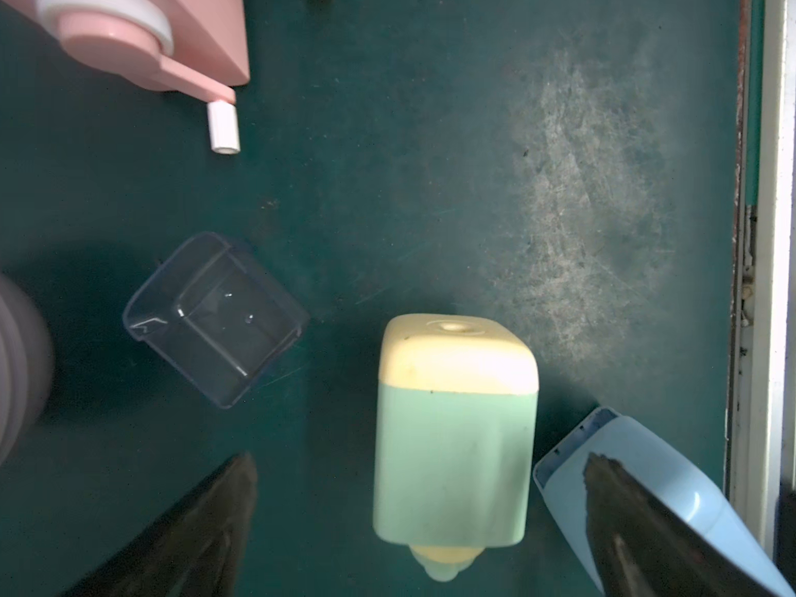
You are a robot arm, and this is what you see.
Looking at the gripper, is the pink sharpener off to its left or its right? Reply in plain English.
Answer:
Left, no doubt.
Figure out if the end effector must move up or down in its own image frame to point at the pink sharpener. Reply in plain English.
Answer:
Up, in the image.
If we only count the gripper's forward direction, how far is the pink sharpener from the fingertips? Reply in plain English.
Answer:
That'd be 0.079 m.
